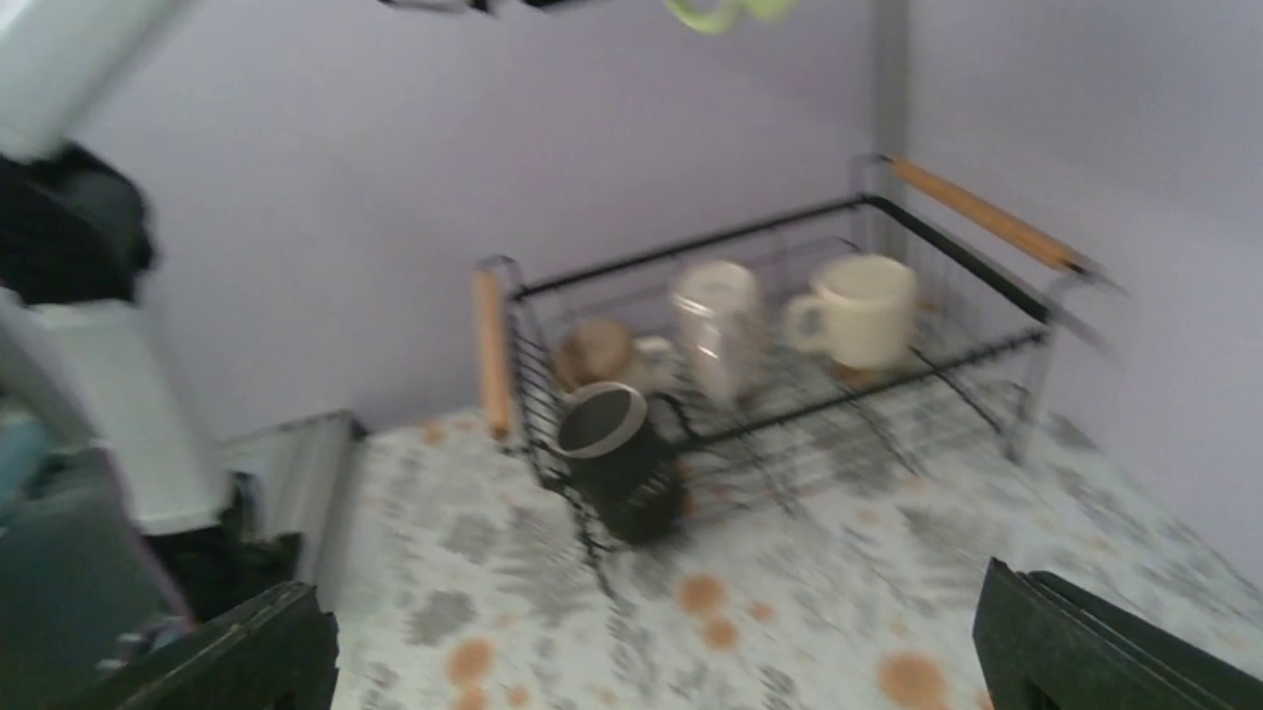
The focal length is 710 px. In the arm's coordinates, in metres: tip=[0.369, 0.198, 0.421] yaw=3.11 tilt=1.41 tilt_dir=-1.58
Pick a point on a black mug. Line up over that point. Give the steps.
Black mug: pixel (615, 451)
Spot straight below the gripper: below the image
Offset right in the image ≈ -0.077 m
Offset up in the image ≈ 0.343 m
Image right, in the arm's axes = (cos(yaw), sin(yaw)) = (cos(3.11), sin(3.11)) = (-1.000, 0.032)
Image up, in the arm's axes = (-sin(yaw), cos(yaw)) = (-0.032, -1.000)
Move = offset right * image right + offset up * image up = -0.077 * (-1.000, 0.032) + 0.343 * (-0.032, -1.000) = (0.066, -0.345) m
Target = tip + move = (0.369, 0.198) + (0.066, -0.345) = (0.435, -0.147) m
Length of the move = sqrt(0.066^2 + (-0.345)^2) = 0.351 m
Already lined up (within 0.02 m)? 0.351 >= 0.02, so no
